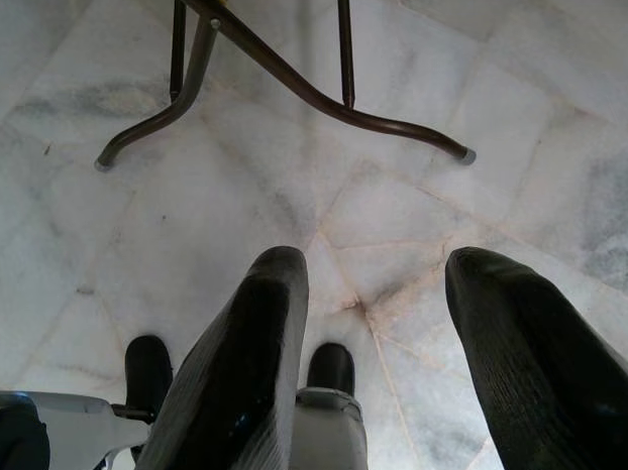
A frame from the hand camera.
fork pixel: not in frame
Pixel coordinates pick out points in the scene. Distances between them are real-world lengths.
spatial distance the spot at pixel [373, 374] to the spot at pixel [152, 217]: 18.0 inches
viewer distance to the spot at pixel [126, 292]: 27.4 inches
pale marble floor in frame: yep
